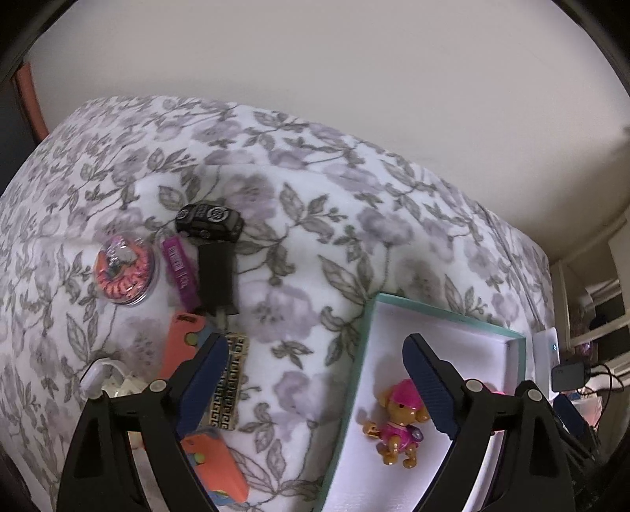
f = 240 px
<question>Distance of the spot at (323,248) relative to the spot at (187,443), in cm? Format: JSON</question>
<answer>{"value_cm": 21.9}</answer>
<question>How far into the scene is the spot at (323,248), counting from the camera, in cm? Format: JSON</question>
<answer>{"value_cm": 24.3}</answer>
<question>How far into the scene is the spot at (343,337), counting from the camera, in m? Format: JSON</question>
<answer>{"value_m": 0.211}</answer>
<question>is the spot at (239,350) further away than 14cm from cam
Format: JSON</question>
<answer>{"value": true}</answer>
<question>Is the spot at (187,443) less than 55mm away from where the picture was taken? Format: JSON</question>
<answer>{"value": false}</answer>
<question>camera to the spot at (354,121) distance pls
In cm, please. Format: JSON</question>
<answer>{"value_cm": 32.7}</answer>
